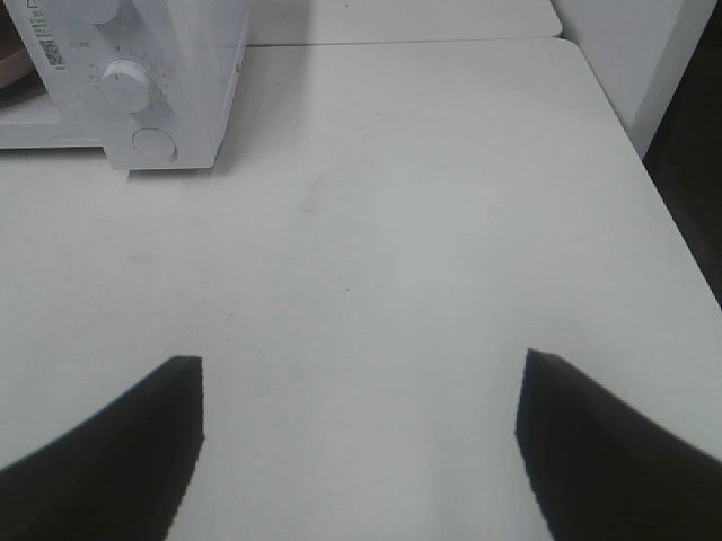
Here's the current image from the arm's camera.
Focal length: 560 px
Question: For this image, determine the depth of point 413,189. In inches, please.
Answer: 20.4 inches

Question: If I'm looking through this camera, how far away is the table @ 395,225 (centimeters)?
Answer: 48.8 centimeters

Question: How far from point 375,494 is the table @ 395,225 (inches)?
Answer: 8.9 inches

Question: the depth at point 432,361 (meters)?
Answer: 0.396 meters

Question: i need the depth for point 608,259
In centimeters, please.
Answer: 45.7 centimeters

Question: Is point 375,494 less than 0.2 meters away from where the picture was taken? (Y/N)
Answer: N

